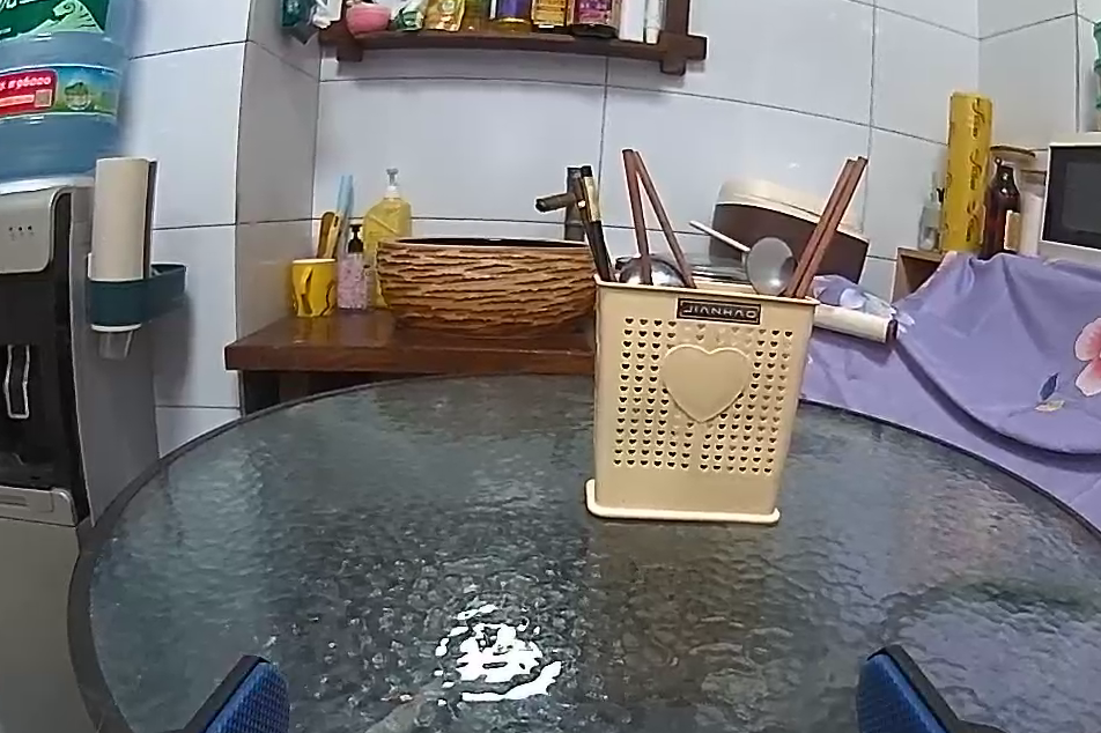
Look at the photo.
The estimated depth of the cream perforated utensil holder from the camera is 44.2 cm.
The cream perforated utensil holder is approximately 13.4 cm in width.
